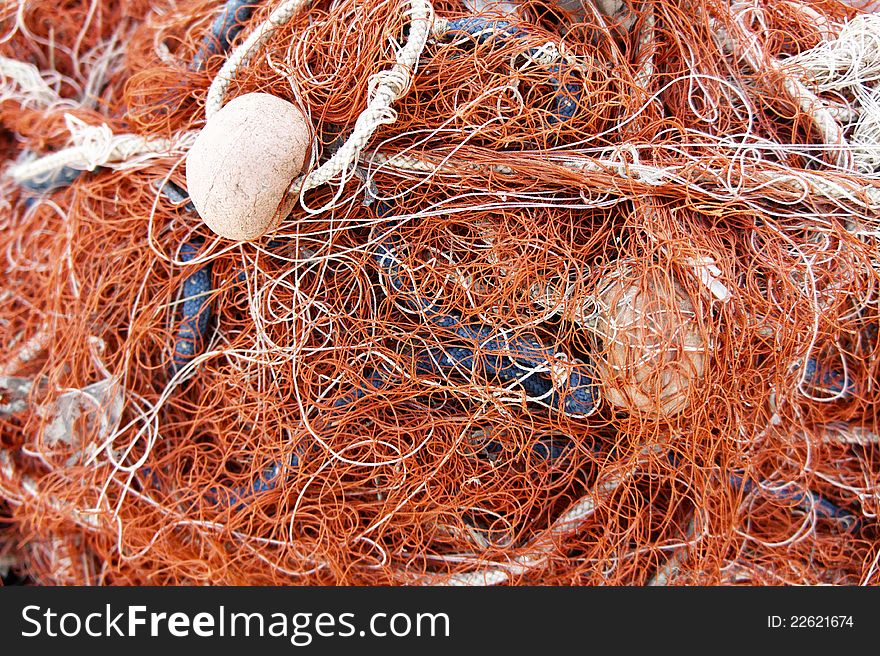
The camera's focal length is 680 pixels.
**For my lab report, what is the width of the beige round float @ x=648, y=343?**
0.063 metres

**Looking at this picture, how long is the beige round float @ x=648, y=343?**
0.095 metres

